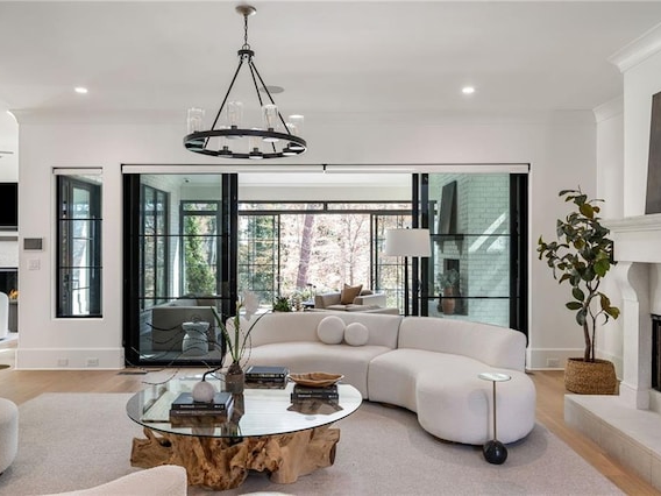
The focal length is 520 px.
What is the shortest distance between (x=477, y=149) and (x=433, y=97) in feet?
3.29

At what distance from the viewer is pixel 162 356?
5.99m

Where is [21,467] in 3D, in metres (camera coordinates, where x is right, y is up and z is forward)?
(-1.85, -1.31, 3.10)

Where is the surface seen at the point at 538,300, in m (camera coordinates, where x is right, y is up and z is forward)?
(2.29, -0.58, 5.81)

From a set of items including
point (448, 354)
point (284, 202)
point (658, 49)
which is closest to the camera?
point (658, 49)

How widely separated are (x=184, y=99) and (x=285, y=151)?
210cm

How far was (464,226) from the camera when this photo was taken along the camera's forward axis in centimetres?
604

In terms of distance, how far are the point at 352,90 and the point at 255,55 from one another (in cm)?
122

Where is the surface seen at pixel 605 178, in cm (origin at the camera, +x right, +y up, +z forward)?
(297, 75, 568)

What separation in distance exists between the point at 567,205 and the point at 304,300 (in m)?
4.78

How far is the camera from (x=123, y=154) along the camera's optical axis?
584cm

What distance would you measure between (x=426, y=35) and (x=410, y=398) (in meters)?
2.68

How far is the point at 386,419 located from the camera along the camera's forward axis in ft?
13.2

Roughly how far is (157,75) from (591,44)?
3.49m

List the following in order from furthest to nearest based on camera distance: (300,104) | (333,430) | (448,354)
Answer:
(300,104), (448,354), (333,430)

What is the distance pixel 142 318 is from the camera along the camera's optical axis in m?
5.99

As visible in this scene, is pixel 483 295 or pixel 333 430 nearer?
pixel 333 430

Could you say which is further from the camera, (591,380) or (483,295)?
(483,295)

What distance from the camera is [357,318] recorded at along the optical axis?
16.7 ft

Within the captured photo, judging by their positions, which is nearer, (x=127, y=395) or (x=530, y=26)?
(x=530, y=26)

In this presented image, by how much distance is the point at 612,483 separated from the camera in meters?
2.95

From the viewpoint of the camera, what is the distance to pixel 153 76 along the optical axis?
4.56 meters

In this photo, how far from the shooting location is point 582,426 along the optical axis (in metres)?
3.79
